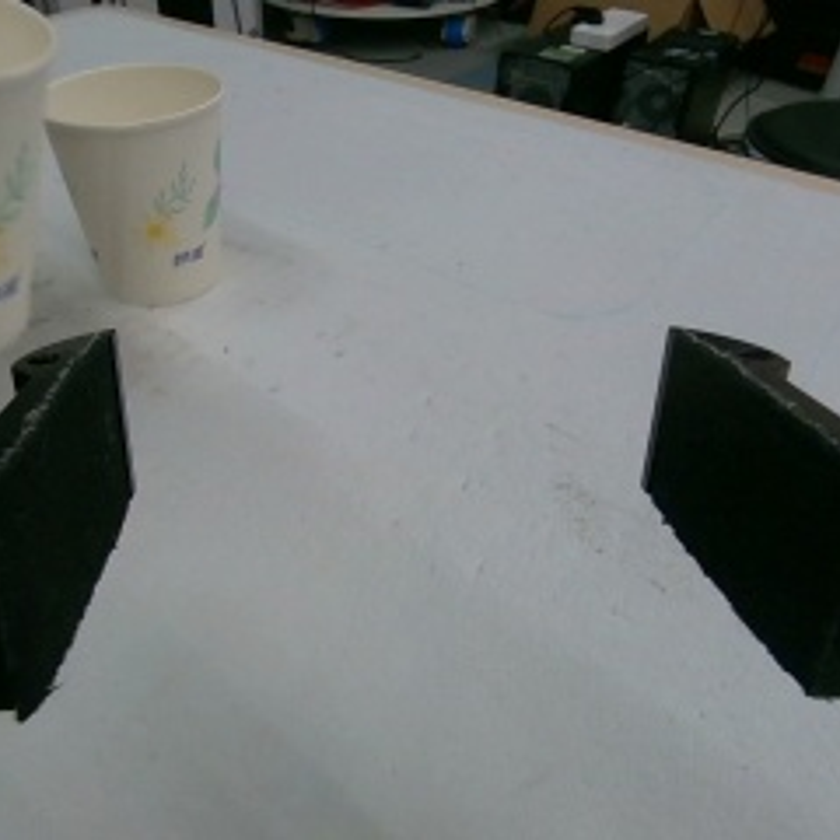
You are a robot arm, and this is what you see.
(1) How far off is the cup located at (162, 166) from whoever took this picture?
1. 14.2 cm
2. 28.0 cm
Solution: 2
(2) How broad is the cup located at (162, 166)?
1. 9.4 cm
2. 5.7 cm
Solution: 2
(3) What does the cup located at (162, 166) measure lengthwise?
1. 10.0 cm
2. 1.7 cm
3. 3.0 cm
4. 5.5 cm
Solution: 1
